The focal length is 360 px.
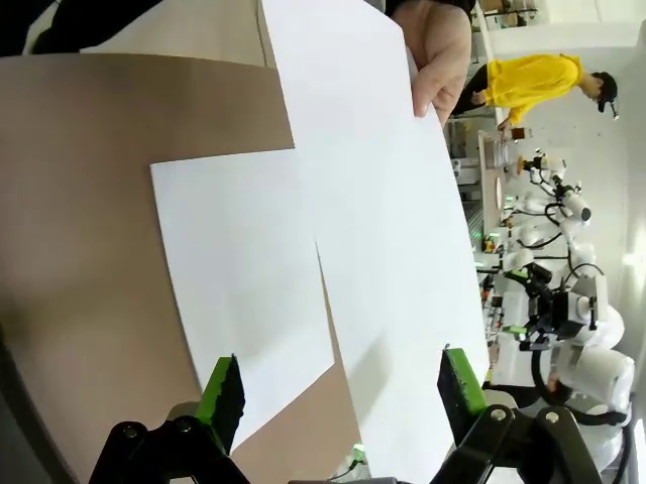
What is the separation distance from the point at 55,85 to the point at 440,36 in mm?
289

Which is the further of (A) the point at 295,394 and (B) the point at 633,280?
(B) the point at 633,280

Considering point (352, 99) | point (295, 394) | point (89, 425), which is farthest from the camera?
point (295, 394)

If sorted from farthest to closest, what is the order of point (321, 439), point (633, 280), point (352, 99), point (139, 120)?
point (633, 280)
point (321, 439)
point (139, 120)
point (352, 99)

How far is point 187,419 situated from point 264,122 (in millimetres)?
353

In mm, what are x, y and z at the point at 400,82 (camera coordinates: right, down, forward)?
(49, -121, 226)

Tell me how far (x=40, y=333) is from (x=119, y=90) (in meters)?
0.193

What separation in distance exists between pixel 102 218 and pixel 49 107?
0.095 m

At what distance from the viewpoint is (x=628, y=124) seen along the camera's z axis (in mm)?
2989

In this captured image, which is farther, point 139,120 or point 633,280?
point 633,280

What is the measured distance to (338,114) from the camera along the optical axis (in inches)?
6.61

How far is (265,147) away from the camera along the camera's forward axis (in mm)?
387

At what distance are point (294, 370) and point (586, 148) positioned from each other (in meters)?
4.772

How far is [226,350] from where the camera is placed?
0.344 meters

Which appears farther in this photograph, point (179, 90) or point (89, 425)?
point (179, 90)

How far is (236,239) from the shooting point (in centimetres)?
35.4

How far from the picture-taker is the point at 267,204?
39.2 cm

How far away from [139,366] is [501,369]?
2476mm

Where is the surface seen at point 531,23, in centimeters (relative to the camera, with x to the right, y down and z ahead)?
(221.2, -256.2, 293.0)

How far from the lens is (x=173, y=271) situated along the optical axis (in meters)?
0.291

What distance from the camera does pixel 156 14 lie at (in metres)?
1.102

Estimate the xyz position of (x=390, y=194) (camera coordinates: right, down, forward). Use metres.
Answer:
(0.035, -0.036, 0.201)

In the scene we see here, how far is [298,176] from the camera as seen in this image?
1.436 feet
